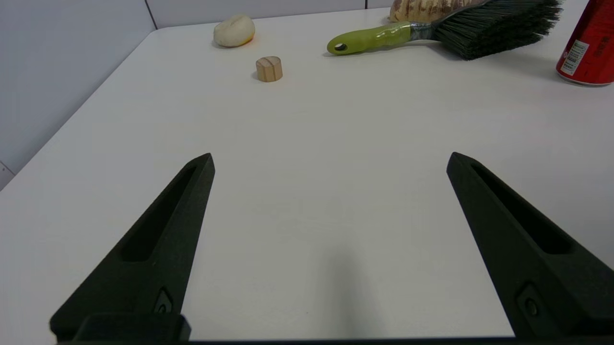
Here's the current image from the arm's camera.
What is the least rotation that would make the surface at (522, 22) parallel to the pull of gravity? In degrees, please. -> 19°.
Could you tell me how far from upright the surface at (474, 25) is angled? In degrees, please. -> 60°.
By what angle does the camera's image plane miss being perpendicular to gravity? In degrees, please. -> 48°.
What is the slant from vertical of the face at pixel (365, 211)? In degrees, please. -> 90°.
